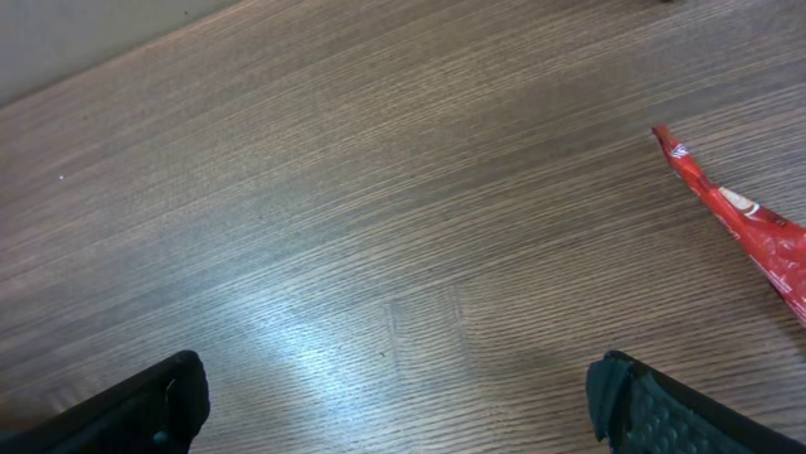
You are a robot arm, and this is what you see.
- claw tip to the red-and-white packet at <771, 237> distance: 17.4 centimetres.
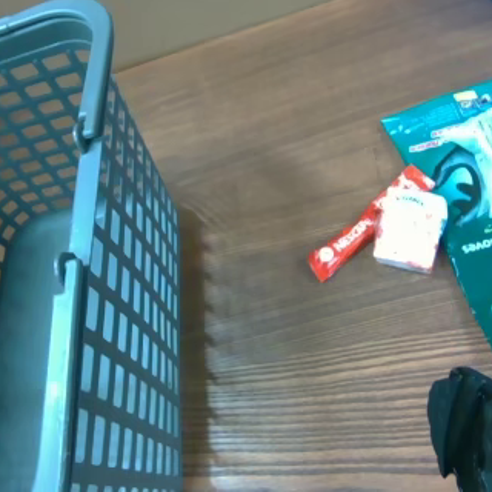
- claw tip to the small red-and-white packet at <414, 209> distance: 43.7 centimetres.
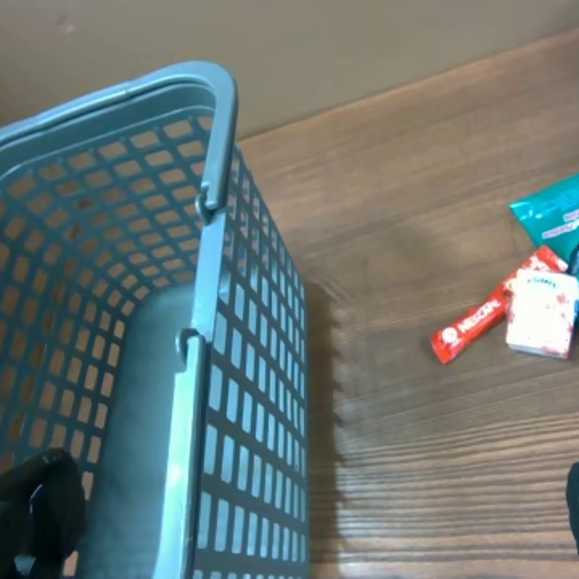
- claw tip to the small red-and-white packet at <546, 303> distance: 42.8 centimetres.
